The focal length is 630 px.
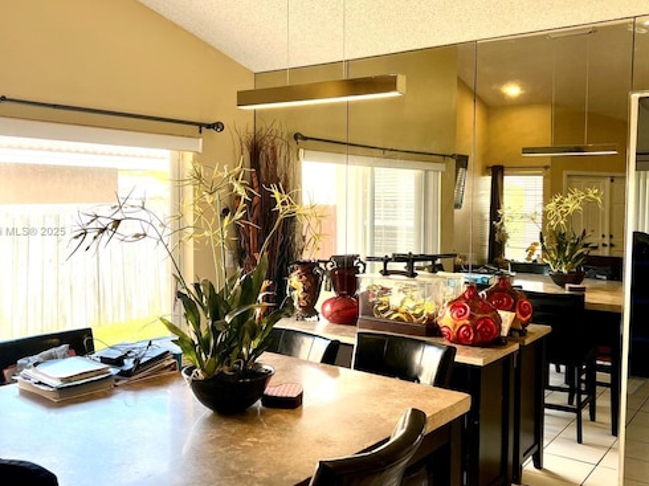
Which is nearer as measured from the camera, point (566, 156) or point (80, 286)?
point (566, 156)

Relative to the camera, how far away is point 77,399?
2.02 meters

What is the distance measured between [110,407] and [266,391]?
0.48 metres

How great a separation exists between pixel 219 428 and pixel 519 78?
2.39m

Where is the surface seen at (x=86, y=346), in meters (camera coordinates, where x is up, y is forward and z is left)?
(-0.44, 2.70, 1.02)

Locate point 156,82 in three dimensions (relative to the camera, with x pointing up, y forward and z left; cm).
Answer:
(99, 385, 103)

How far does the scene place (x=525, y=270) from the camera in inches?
132

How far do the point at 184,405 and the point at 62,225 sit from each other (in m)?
1.99

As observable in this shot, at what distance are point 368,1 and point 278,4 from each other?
53cm

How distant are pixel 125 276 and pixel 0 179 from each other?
946mm

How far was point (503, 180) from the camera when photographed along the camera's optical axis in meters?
3.31

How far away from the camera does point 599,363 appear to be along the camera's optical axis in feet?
13.2

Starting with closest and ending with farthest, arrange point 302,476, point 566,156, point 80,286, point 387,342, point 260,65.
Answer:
point 302,476
point 387,342
point 566,156
point 80,286
point 260,65

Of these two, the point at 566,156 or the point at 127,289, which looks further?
the point at 127,289

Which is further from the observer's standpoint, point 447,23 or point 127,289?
point 127,289

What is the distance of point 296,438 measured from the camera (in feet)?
5.49

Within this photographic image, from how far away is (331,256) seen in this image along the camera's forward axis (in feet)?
13.3

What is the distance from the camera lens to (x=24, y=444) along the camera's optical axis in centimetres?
162

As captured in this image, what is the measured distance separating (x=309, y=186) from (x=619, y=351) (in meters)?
2.24

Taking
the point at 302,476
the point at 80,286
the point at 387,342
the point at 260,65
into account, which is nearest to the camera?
the point at 302,476

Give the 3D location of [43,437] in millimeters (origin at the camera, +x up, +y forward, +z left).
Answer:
(-516, 1669, 746)

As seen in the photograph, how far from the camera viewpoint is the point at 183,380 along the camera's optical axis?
228 cm

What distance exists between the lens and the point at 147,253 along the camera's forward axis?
13.3ft
